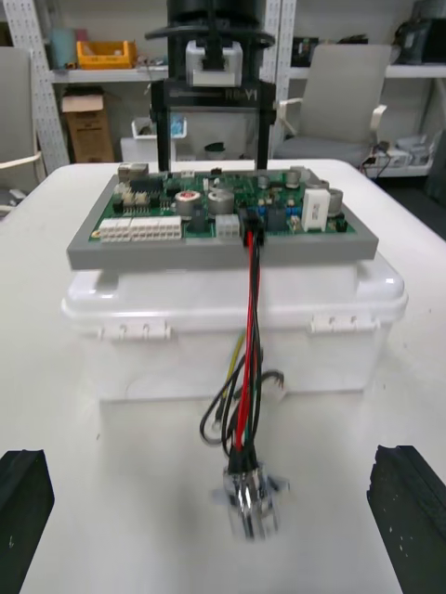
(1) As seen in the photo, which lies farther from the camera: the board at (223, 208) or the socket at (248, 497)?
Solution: The more distant is the board.
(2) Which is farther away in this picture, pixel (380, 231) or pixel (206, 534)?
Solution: Pixel (380, 231) is farther.
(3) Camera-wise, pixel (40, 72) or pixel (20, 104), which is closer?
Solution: Going with pixel (20, 104).
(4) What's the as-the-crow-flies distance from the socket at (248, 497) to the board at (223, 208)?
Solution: Somewhere around 17.6 centimeters.
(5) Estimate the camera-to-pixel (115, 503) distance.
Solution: Its depth is about 23.8 centimeters.
